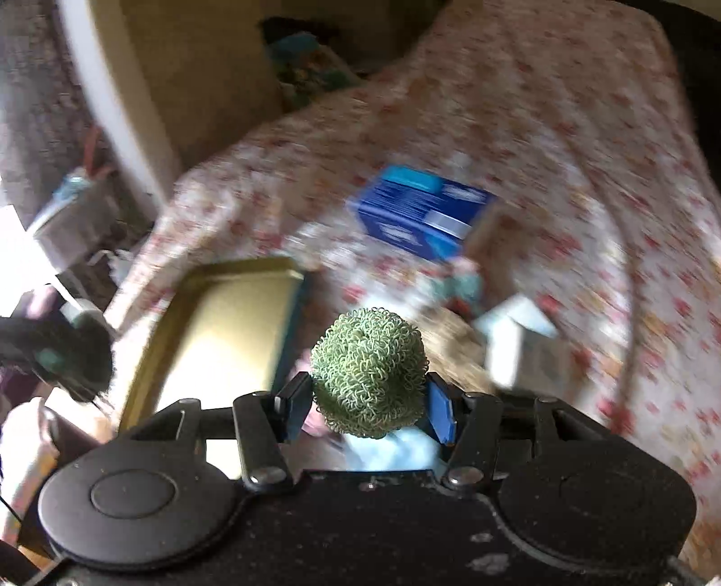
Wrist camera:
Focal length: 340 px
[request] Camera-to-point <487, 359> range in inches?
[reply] 10.2 inches
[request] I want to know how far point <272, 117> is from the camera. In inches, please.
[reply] 27.7 inches
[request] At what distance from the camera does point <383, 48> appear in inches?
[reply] 37.5 inches
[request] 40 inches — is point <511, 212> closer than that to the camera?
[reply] Yes
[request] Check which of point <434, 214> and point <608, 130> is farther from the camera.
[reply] Point <608, 130>
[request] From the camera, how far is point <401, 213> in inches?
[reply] 13.9 inches
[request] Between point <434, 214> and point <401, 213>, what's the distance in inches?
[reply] 1.5 inches
